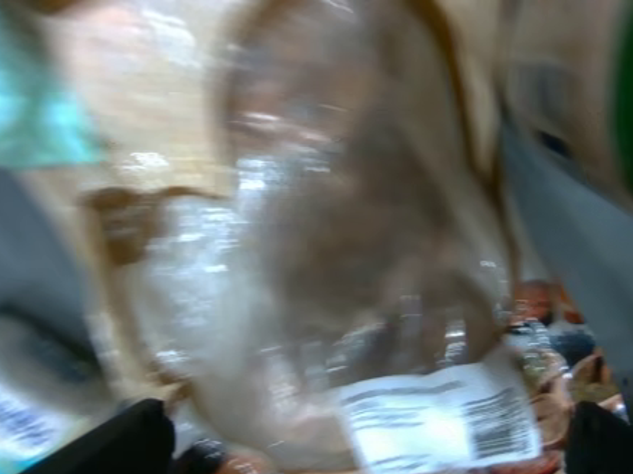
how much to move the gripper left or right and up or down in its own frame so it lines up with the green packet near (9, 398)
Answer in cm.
10.4 cm left / 2.7 cm down
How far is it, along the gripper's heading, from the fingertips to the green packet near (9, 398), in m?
0.037 m
